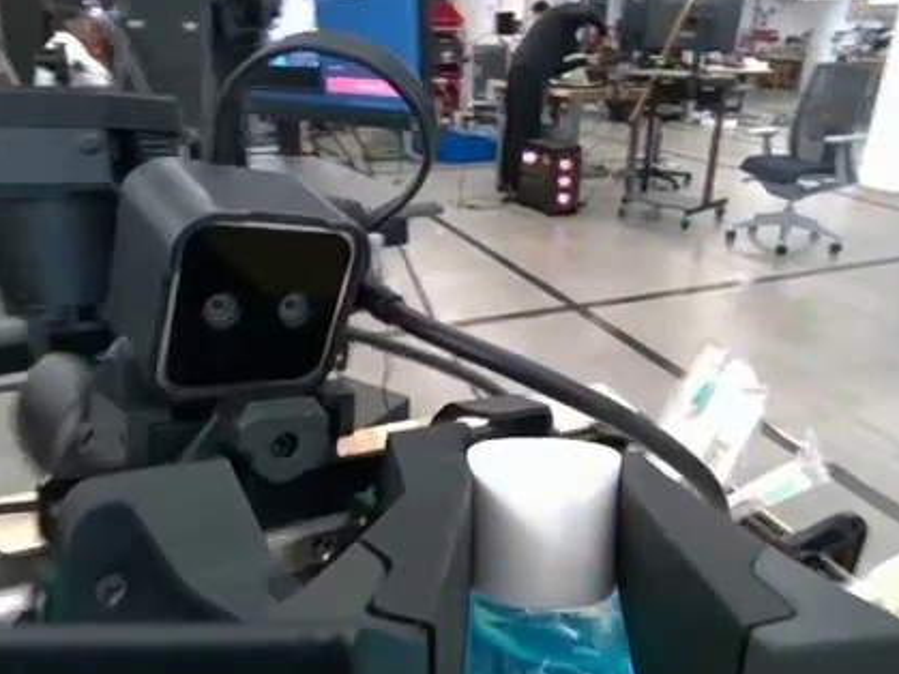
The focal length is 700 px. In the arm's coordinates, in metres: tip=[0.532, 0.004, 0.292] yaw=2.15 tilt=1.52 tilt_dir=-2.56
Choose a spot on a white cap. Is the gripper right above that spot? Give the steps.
White cap: at (543, 477)
Spot straight below the gripper: (542, 483)
Error right in the picture ≈ -0.002 m
Error up in the picture ≈ -0.017 m
Picture right, in the arm's axes = (cos(yaw), sin(yaw)) = (cos(2.15), sin(2.15)) = (-0.547, 0.837)
Picture up, in the arm's axes = (-sin(yaw), cos(yaw)) = (-0.837, -0.547)
Move = error right · picture right + error up · picture up = -0.002 · (-0.547, 0.837) + (-0.017) · (-0.837, -0.547) = (0.015, 0.008) m
New position = tip + move = (0.532, 0.004) + (0.015, 0.008) = (0.547, 0.012) m
Length of the move = √(0.015² + 0.008²) = 0.017 m
Lined up (within 0.02 m)? 0.017 < 0.02, so yes
